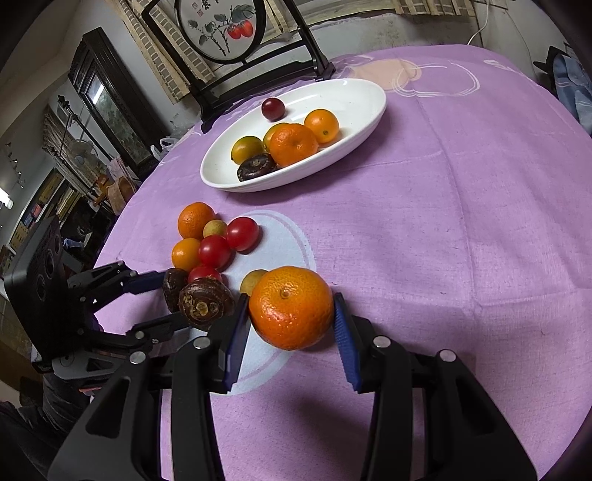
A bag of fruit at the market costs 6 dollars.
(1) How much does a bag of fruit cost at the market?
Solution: 6 dollars
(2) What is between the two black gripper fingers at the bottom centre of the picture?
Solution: An orange citrus fruit
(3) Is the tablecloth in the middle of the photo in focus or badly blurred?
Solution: It is in focus, with its creases and weave clearly visible.
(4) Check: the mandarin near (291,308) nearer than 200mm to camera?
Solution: yes
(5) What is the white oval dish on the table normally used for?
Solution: It is normally used for holding or serving food.
